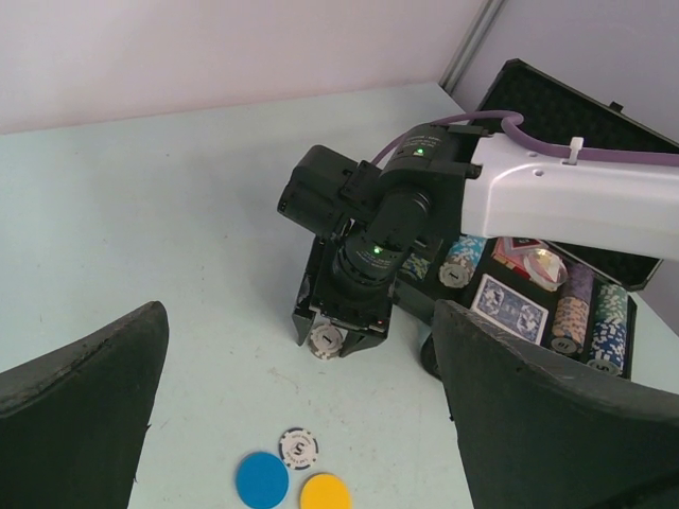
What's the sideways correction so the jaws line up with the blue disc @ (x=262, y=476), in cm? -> 3.8 cm left.
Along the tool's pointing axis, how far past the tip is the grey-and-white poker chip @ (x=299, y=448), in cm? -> 6.1 cm.
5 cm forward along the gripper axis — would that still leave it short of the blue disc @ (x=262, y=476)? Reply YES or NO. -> NO.
